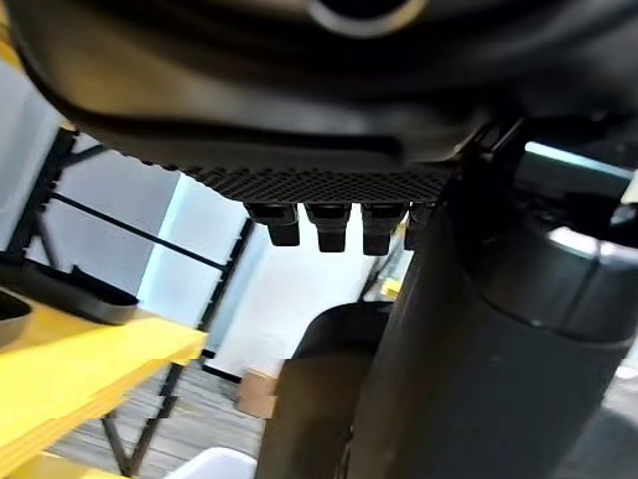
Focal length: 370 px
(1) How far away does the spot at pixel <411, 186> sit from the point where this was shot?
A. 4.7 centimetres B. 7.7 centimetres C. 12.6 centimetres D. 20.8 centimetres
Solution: B
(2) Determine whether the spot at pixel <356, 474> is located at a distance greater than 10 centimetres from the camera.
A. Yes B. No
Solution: B
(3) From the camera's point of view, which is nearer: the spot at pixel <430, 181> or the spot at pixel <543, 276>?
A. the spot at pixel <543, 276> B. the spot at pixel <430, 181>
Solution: A
